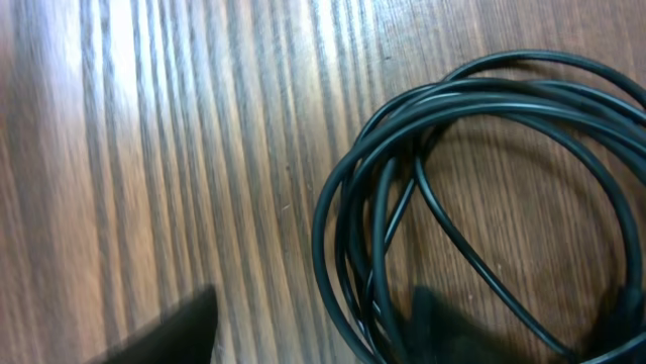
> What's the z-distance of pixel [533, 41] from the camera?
11.8 cm.
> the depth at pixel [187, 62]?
12.4 cm.
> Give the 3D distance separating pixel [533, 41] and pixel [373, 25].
5.8 cm.
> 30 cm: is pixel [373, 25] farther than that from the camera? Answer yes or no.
No.
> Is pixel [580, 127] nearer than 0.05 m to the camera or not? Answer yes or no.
No.
